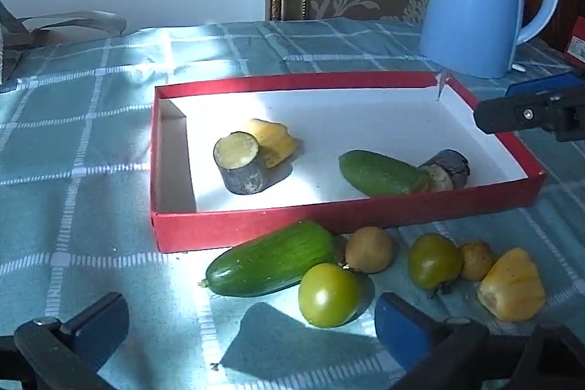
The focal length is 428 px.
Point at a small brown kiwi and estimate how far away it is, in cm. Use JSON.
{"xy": [370, 250], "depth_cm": 25.1}
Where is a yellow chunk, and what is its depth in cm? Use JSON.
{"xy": [275, 140], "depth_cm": 33.7}
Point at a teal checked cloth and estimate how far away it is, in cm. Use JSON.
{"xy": [37, 203], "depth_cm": 30.2}
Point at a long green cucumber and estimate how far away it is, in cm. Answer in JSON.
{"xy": [272, 260], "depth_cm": 23.5}
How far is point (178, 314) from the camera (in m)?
0.235
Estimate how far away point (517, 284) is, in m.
0.225
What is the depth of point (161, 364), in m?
0.206
